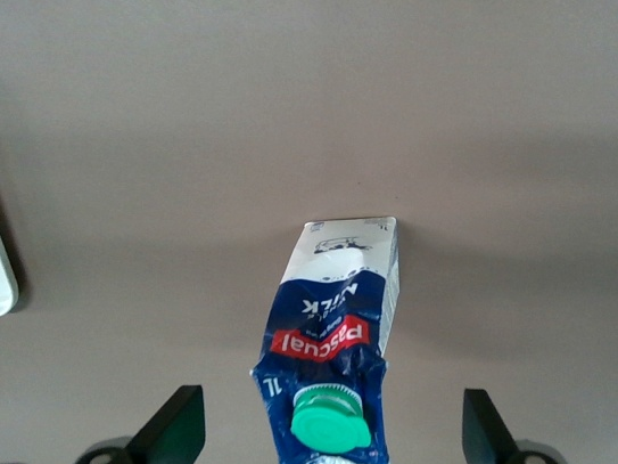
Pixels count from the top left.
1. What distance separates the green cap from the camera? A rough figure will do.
187 mm
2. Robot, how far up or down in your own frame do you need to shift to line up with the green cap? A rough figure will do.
22 mm down
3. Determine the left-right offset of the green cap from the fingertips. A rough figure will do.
5 mm left
